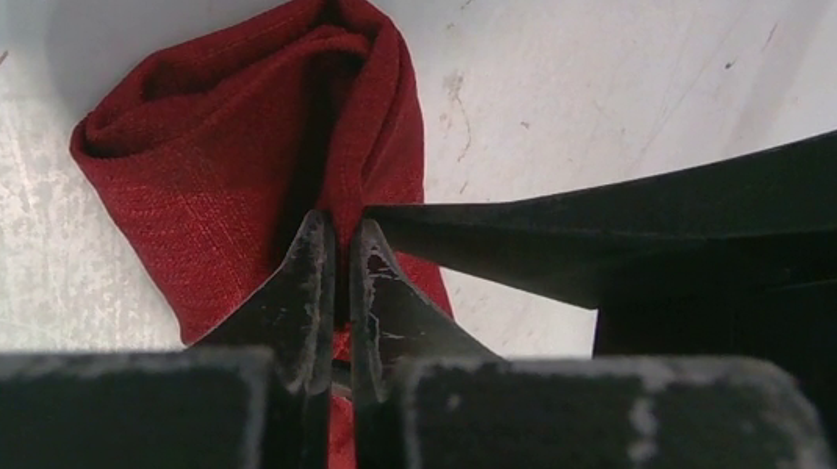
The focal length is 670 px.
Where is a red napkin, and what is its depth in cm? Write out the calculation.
Pixel: (257, 127)
Endpoints: (121, 227), (410, 65)
Span in the image = √((410 - 121)² + (227 - 65)²) = 331 px
True span ≈ 8.0 cm
Distance = focal length · true span / span in the image = 670 · 8.0 / 331 = 16.2 cm
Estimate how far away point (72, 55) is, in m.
0.147
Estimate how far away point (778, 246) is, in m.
0.127
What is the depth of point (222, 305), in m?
0.167
